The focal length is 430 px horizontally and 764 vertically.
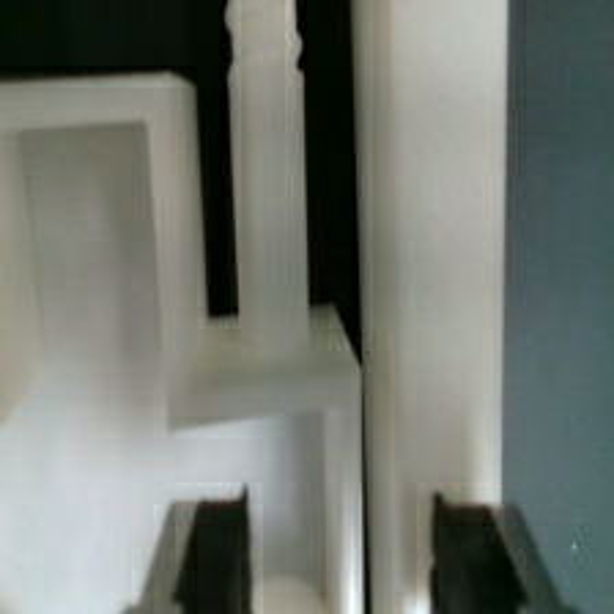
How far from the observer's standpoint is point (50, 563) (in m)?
0.107

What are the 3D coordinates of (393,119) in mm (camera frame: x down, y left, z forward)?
(-19, -15, 79)

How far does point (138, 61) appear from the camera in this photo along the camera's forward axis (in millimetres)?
96

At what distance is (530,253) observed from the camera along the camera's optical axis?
0.115 metres

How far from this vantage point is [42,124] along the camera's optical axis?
70 mm

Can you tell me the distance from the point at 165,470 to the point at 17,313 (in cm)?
3.8

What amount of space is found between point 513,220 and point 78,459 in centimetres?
11.4

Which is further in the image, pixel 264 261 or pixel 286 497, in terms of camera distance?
pixel 286 497

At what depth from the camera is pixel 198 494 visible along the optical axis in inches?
4.31

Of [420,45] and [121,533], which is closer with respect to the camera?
[420,45]

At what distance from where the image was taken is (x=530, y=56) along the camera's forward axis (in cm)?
10.9

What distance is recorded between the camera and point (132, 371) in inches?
4.06

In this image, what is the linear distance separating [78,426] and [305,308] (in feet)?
0.191

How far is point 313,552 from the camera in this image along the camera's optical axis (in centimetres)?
11.5

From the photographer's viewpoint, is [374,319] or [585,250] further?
[585,250]

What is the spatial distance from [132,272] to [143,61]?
27 millimetres

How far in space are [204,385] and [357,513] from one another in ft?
0.116

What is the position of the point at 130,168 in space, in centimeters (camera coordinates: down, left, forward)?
(-1.7, 4.1, 9.8)

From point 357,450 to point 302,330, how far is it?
0.018m

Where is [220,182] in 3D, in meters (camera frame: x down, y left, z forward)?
(-0.016, 0.021, 0.101)

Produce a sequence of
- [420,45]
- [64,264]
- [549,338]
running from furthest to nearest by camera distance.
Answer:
[549,338] > [64,264] > [420,45]

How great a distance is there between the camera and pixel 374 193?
0.301 feet

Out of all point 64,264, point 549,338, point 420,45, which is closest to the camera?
point 420,45
